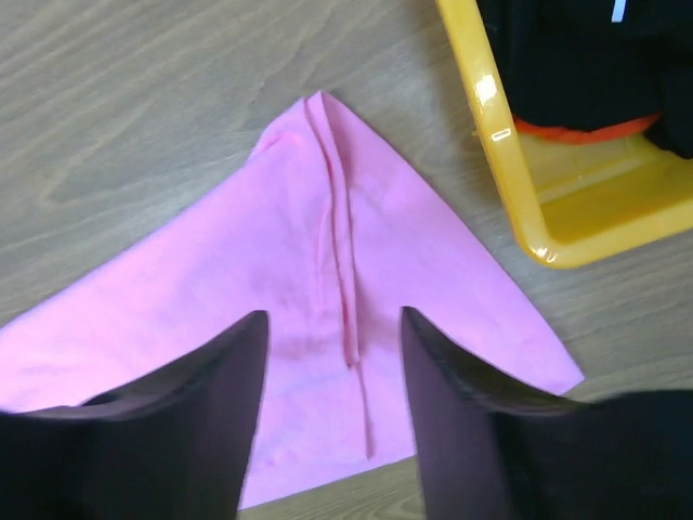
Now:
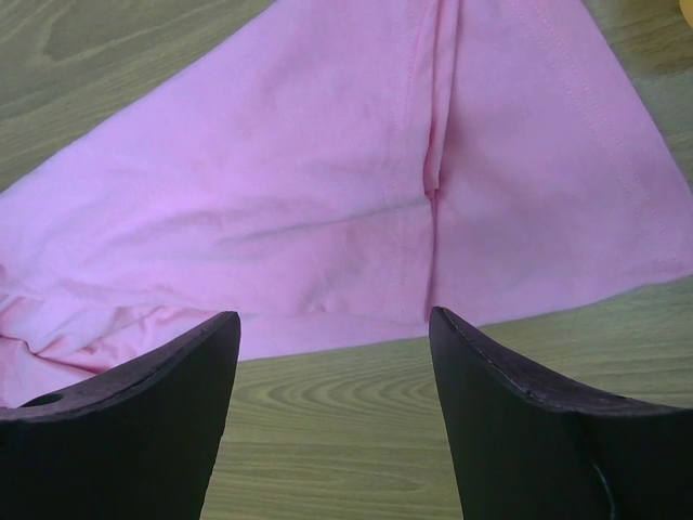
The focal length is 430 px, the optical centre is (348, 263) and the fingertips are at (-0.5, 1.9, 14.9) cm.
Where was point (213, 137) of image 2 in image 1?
[135, 332]
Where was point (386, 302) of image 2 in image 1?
[331, 449]
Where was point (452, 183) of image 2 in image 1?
[369, 351]
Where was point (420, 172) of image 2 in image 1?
[341, 351]
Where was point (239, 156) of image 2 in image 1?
[166, 344]
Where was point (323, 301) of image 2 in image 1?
[272, 457]
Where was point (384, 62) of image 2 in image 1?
[292, 258]
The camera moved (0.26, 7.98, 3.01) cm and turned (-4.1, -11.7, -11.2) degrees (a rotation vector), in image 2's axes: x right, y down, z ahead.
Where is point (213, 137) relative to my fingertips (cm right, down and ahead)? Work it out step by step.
Same point in image 1: (135, 332)
Lens distortion: small
With the camera's turn undone = (135, 332) rotated by (4.1, 11.7, 11.2) degrees = (230, 266)
Disparity in y = 266 − 137 = 129 px
Pixels from centre = 266 − 263 = 3 px
Depth = (focal length × move down − pixels from centre × move ahead) / disparity = (430 × 7.98 − 3 × 3.01) / 129 = (3431.4 − 9.03) / 129 = 3422.37 / 129 = 26.5 cm
Right of the camera = (x − centre x) × depth / focal length = (213 − 348) × 26.5 / 430 = -8.3 cm
Down from the camera = (y − centre y) × depth / focal length = (137 − 263) × 26.5 / 430 = -7.8 cm
Offset = (right, down, depth) − fingertips = (-8.3, -7.8, 26.5) − (-0.5, 1.9, 14.9) = (-7.8, -9.7, 11.6) cm
Between the fingers? no
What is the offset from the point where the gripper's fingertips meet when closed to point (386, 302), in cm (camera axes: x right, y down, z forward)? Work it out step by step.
Same point in image 1: (331, 449)
Lens distortion: small
With the camera's turn undone = (331, 449) rotated by (4.1, 11.7, 11.2) degrees = (386, 416)
Disparity in y = 416 − 302 = 114 px
Pixels from centre = 416 − 263 = 153 px
Depth = (focal length × move down − pixels from centre × move ahead) / disparity = (430 × 7.98 − 153 × 3.01) / 114 = (3431.4 − 460.53) / 114 = 2970.87 / 114 = 26.1 cm
Right of the camera = (x − centre x) × depth / focal length = (386 − 348) × 26.1 / 430 = 2.3 cm
Down from the camera = (y − centre y) × depth / focal length = (302 − 263) × 26.1 / 430 = 2.4 cm
Offset = (right, down, depth) − fingertips = (2.3, 2.4, 26.1) − (-0.5, 1.9, 14.9) = (2.8, 0.5, 11.2) cm
Between the fingers? no
